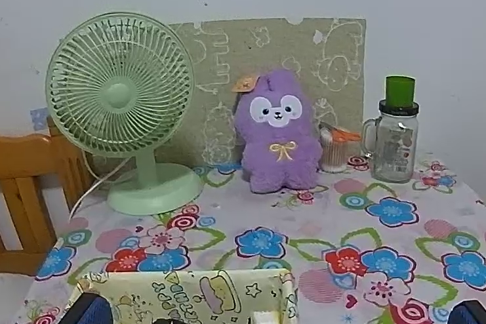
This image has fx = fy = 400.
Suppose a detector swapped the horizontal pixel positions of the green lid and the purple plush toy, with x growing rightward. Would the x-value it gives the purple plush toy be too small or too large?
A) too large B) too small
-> A)
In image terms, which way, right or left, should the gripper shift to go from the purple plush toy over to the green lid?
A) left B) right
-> B)
